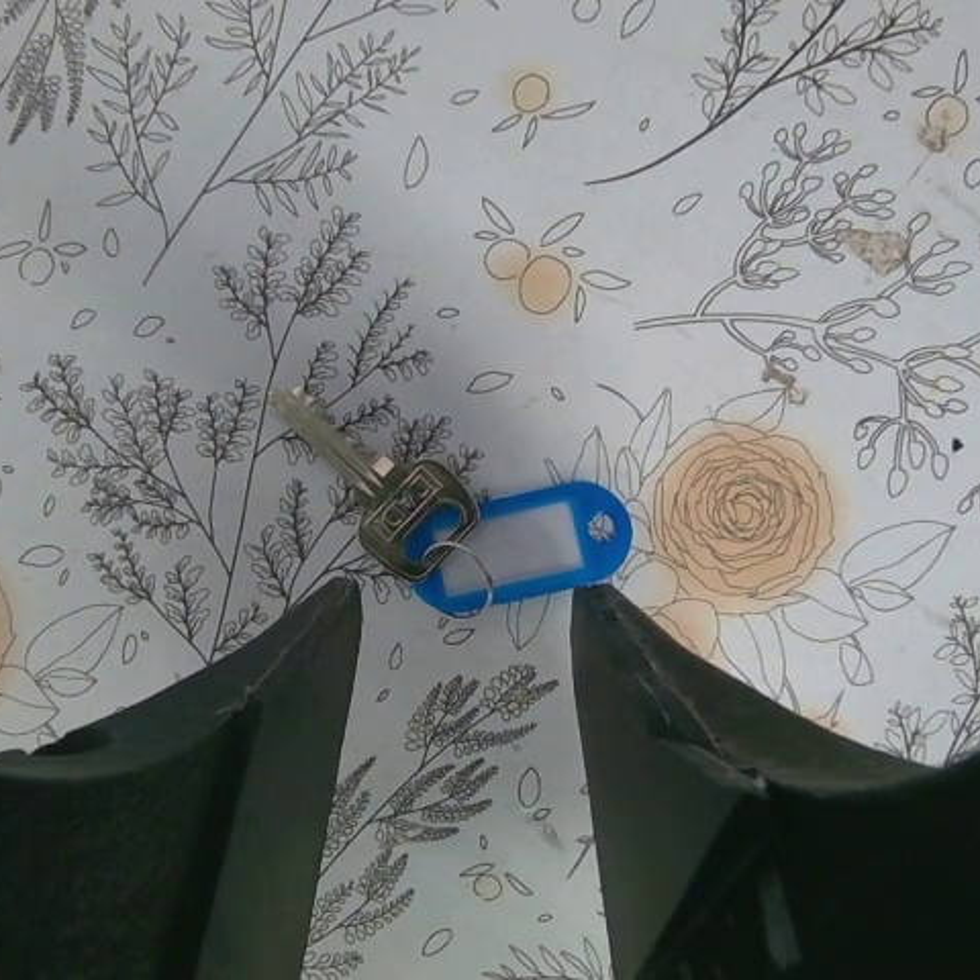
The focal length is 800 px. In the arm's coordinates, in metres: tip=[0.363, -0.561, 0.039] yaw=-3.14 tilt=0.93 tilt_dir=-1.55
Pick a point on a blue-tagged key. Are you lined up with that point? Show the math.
Blue-tagged key: at (513, 548)
Going straight down, the gripper lands at: (464, 593)
Error right in the image: about 0.011 m
Error up in the image: about 0.010 m
Image right, in the arm's axes = (cos(yaw), sin(yaw)) = (cos(-3.14), sin(-3.14)) = (-1.000, -0.002)
Image up, in the arm's axes = (-sin(yaw), cos(yaw)) = (0.002, -1.000)
Move = error right * image right + error up * image up = 0.011 * (-1.000, -0.002) + 0.010 * (0.002, -1.000) = (-0.011, -0.010) m
Target = tip + move = (0.363, -0.561) + (-0.011, -0.010) = (0.352, -0.571) m
Distance to move = sqrt((-0.011)^2 + (-0.010)^2) = 0.015 m
Lined up (within 0.02 m)? 0.015 < 0.02, so yes
